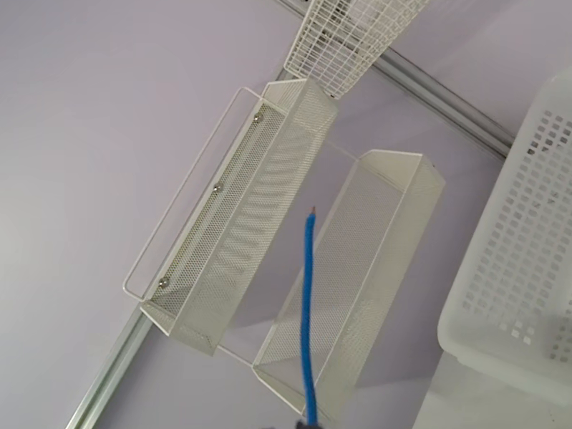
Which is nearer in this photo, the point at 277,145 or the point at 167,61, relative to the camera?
the point at 277,145

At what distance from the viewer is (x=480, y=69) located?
0.693m

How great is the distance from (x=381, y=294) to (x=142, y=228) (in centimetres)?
33.9

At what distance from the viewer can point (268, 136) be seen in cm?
70.0

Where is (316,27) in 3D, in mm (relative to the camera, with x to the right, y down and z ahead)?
(31, -181, 482)

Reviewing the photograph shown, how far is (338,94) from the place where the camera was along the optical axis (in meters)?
0.584

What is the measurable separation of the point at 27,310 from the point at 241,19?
49.3 cm

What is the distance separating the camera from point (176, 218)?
68.6 cm

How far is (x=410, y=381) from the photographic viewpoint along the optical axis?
737 mm

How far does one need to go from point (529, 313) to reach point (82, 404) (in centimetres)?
54.8

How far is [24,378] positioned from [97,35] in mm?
449

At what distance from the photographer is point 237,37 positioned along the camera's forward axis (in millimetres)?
731

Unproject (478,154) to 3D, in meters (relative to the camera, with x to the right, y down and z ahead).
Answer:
(0.319, -0.096, 0.795)

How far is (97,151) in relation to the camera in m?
0.678

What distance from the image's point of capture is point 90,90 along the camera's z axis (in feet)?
2.237

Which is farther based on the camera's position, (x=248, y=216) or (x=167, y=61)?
(x=167, y=61)

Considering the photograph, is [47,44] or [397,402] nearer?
[47,44]
